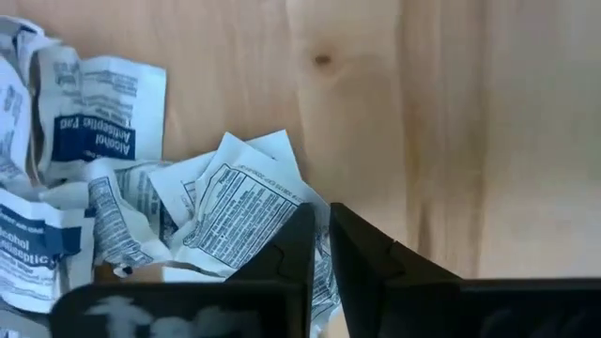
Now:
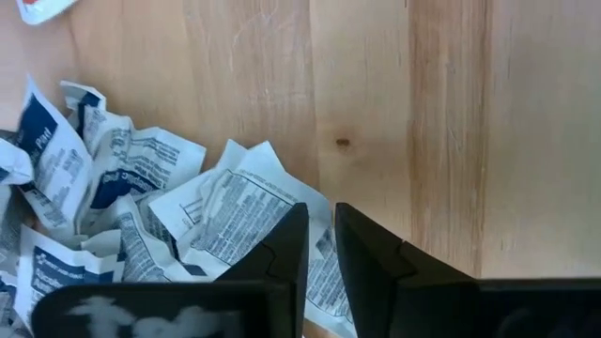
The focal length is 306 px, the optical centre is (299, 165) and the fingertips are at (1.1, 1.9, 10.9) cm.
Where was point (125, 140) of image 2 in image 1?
[75, 76]
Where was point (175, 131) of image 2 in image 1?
[128, 57]
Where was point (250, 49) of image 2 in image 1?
out of view
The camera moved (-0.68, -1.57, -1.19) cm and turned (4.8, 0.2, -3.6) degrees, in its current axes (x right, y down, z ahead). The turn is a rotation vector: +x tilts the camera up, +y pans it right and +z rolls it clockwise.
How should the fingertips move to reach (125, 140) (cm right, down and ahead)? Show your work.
Match in image 1: (75, 76)
Lens distortion: small
Without the rotation = (75, 76) rotated by (-4.8, -0.2, 3.6) degrees = (83, 89)
Disparity in y = 89 - 140 = -51 px
Pixels from centre = 89 - 165 = -76 px
Depth = (focal length × move down - pixels from centre × move ahead) / disparity = (306 × (-1.57) - (-76) × (-1.19)) / (-51) = (-480.42 - 90.44) / (-51) = -570.86 / (-51) = 11.2 cm
Right of the camera = (x - centre x) × depth / focal length = (125 - 299) × 11.2 / 306 = -6.4 cm
Down from the camera = (y - centre y) × depth / focal length = (140 - 165) × 11.2 / 306 = -0.9 cm
Offset = (right, down, depth) - fingertips = (-6.4, -0.9, 11.2) - (1.1, 1.9, 10.9) = (-7.5, -2.8, 0.3) cm
Between the fingers? no
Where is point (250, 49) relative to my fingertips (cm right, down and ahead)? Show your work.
Match in image 1: out of view, so can't triangulate
Depth by eye ≈ 10.5 cm
Right of the camera = (x - centre x) × depth / focal length = (250 - 299) × 10.5 / 306 = -1.7 cm
Down from the camera = (y - centre y) × depth / focal length = (49 - 165) × 10.5 / 306 = -4.0 cm
Offset = (right, down, depth) - fingertips = (-1.7, -4.0, 10.5) - (1.1, 1.9, 10.9) = (-2.8, -5.9, -0.4) cm
Between the fingers? no
